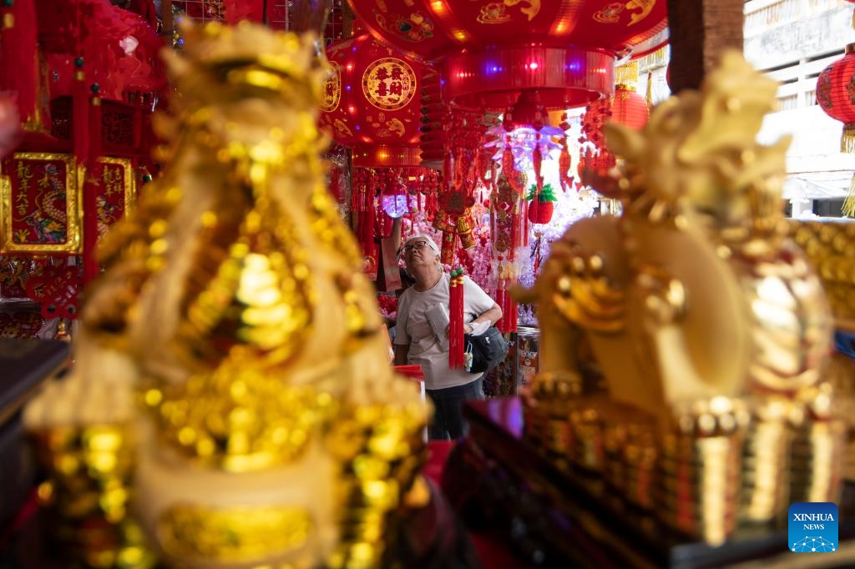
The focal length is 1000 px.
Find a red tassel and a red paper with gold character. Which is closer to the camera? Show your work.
Red tassel: at (92, 189), depth: about 338.3 cm
Red paper with gold character: at (114, 191), depth: about 382.5 cm
Depths: 338.3 < 382.5
Closer: red tassel
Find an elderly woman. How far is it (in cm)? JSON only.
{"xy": [436, 346], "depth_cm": 406.5}
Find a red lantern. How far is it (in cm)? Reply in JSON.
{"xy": [372, 102], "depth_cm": 416.0}
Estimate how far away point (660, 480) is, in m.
1.801
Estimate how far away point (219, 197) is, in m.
1.782
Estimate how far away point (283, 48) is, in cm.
175.1
